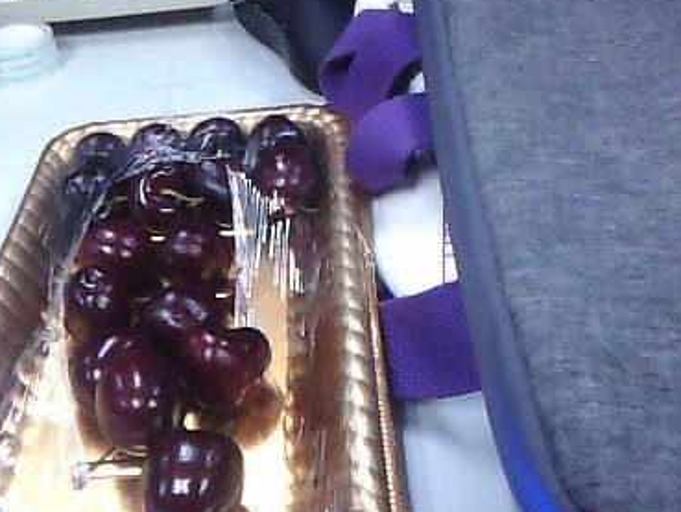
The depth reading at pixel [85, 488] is 24.1 centimeters.
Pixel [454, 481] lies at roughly 24.4 centimeters from the camera.
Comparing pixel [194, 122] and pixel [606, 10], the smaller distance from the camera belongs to pixel [606, 10].
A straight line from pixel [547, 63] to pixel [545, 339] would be 12.1 centimeters long.
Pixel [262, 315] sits 29.0 centimeters from the camera.
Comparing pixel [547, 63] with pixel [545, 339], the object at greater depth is pixel [547, 63].
